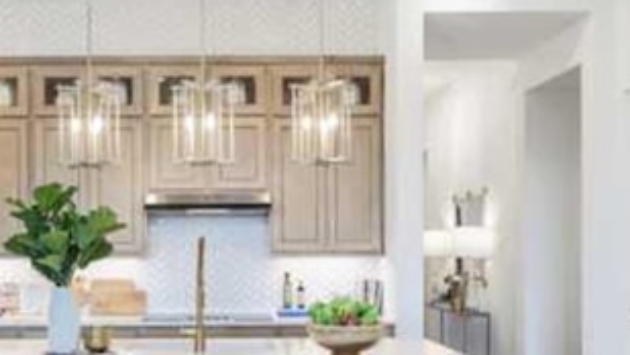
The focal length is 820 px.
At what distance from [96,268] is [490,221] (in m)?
3.66

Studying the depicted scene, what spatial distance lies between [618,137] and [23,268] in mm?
4222

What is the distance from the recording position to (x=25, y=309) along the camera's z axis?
576 centimetres

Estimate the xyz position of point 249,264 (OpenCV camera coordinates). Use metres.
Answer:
(-0.49, 0.64, 6.05)

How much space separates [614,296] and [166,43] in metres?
3.61

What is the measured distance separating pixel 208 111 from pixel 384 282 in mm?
2817

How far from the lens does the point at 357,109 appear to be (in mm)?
5884

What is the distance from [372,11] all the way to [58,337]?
13.3 feet

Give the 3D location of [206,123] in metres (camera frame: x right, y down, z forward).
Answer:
(-0.45, -0.22, 3.42)

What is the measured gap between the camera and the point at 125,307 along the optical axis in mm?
5775

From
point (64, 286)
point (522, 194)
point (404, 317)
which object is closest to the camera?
point (64, 286)

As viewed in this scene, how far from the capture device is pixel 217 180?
5.76 metres

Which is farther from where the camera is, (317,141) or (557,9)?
(557,9)

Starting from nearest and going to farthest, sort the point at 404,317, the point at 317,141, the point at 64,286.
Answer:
1. the point at 64,286
2. the point at 317,141
3. the point at 404,317

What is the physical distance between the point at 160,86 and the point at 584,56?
2945 millimetres

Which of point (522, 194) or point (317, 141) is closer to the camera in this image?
point (317, 141)

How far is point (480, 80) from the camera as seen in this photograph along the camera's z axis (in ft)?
27.0

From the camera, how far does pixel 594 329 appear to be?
5.78m

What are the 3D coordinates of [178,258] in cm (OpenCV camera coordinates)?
(-101, 60, 599)

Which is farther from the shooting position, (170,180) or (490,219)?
(490,219)

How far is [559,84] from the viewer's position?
22.0 feet

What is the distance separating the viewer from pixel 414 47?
5605mm

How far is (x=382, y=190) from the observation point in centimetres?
585
